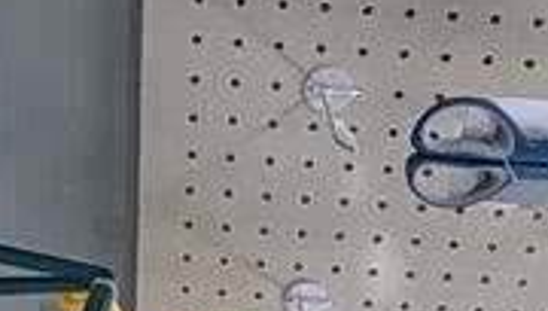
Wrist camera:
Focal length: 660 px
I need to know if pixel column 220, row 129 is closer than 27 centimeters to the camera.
Nope
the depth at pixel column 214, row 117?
48.0 centimeters
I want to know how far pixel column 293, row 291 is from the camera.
53.3 centimeters
